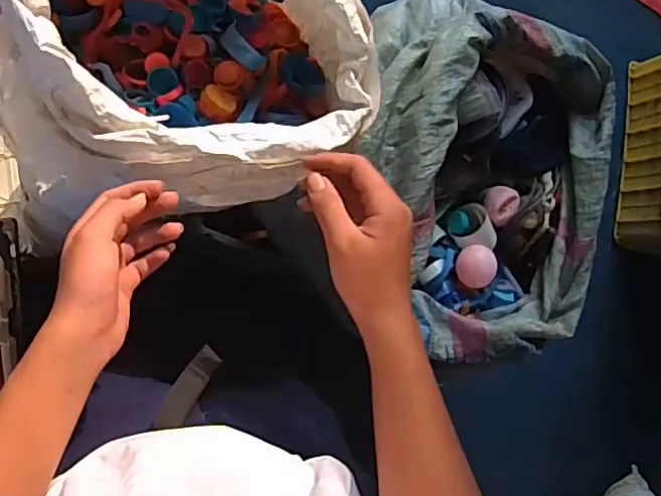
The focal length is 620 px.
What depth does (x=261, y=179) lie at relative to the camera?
57.7 centimetres

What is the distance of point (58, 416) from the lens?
15.82 inches

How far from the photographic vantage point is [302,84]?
28.48 inches

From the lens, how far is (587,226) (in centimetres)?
93.0

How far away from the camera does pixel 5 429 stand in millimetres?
373

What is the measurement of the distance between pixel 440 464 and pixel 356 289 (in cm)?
14.6

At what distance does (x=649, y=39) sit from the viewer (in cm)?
205.5

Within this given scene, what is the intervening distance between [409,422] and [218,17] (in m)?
0.477

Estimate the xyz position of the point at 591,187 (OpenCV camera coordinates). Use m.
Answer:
(0.423, -0.090, 0.919)

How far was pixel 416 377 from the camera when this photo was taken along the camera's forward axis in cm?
46.3

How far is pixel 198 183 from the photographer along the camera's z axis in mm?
558

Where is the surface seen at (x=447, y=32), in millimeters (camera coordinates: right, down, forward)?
(171, -279, 786)

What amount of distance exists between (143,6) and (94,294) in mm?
373

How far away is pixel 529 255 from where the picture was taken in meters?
0.997

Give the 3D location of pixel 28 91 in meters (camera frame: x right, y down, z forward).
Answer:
(-0.277, -0.150, 0.516)
